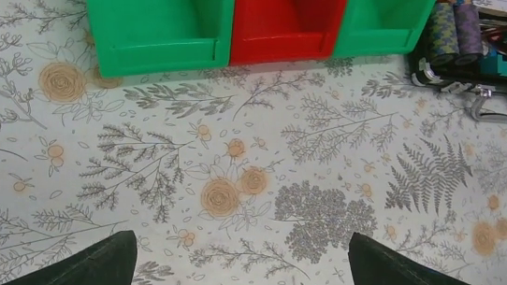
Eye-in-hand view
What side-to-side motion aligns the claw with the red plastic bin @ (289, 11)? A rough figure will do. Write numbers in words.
Right: five centimetres.
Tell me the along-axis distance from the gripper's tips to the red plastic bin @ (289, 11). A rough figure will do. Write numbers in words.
Thirty-six centimetres.
